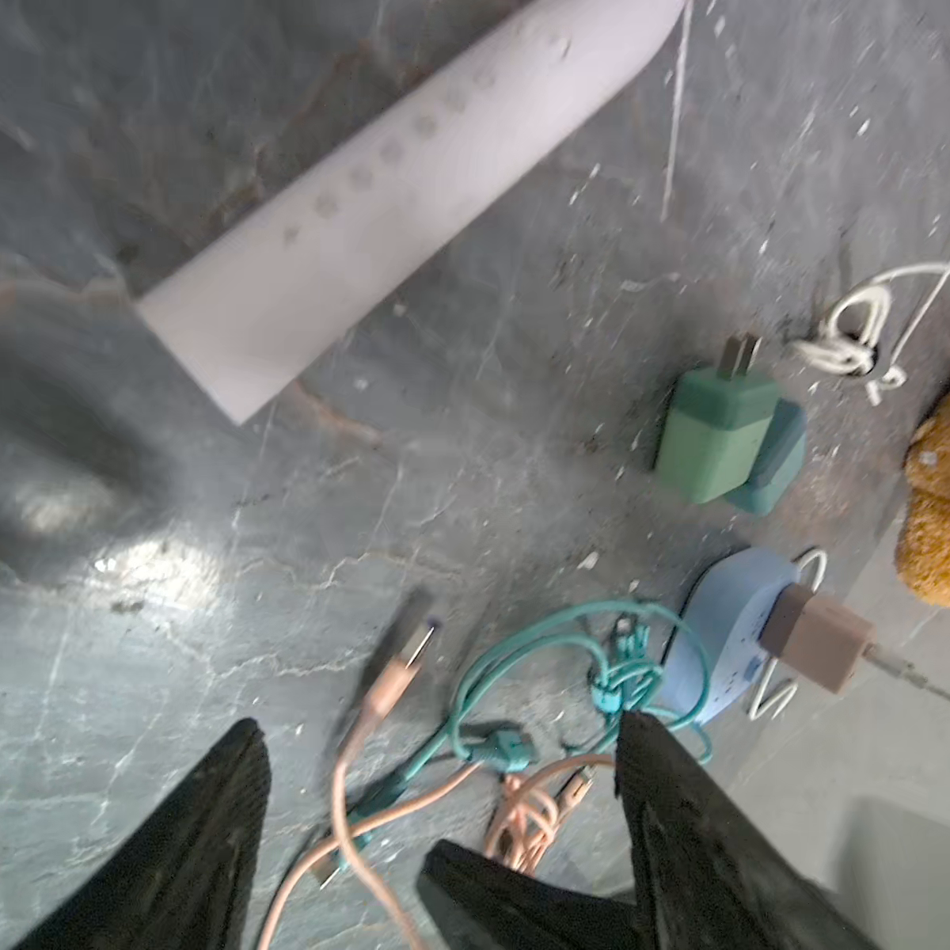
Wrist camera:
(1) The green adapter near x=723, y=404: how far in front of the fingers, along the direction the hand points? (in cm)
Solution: That'd be 12.5 centimetres.
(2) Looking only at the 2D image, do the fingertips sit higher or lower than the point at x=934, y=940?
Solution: The fingertips are higher in the 2D image.
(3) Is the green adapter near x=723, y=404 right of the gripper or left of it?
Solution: Right, judging by the image.
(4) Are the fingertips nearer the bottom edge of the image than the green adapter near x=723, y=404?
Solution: Yes.
